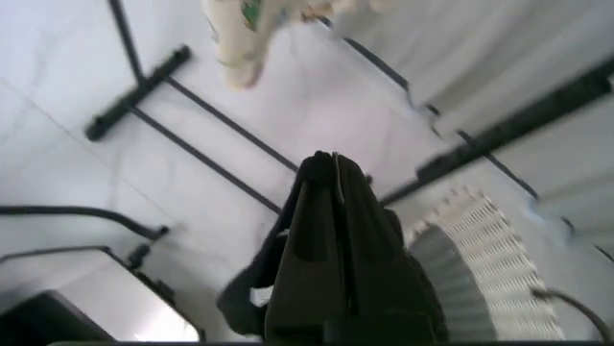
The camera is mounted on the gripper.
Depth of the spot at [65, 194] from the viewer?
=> Around 30.8 inches
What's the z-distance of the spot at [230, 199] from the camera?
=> Around 35.2 inches
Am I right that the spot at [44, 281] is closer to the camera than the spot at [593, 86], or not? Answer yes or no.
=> No
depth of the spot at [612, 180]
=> Around 38.0 inches
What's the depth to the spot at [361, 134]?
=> Around 43.2 inches
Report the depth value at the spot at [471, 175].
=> Around 46.3 inches
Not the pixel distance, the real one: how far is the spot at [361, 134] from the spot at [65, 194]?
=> Around 34.9 inches
